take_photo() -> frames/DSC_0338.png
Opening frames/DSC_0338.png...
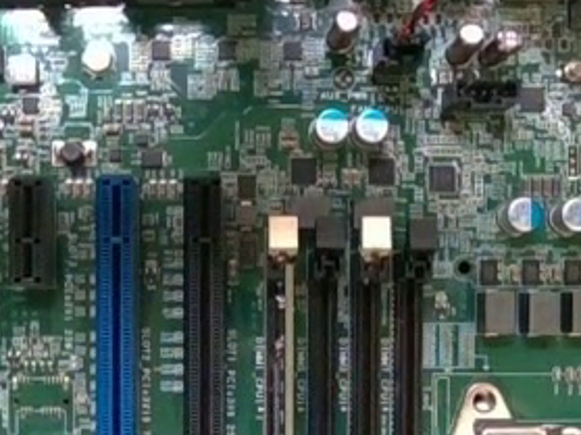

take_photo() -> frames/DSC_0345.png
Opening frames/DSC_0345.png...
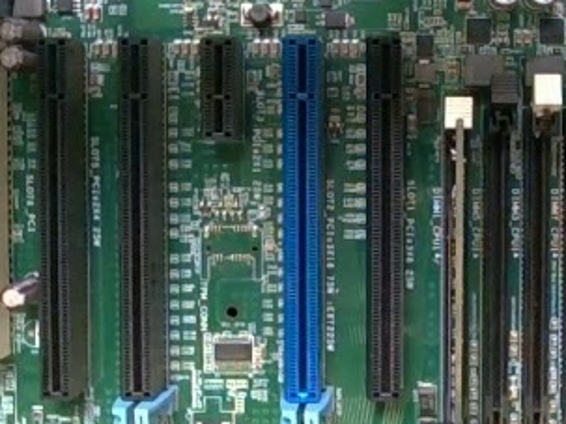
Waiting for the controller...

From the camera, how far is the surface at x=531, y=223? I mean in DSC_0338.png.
It's 198 mm away.
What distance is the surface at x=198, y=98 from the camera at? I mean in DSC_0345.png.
The surface at x=198, y=98 sits about 194 mm away.
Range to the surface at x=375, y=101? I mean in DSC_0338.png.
The camera is 206 mm from the surface at x=375, y=101.
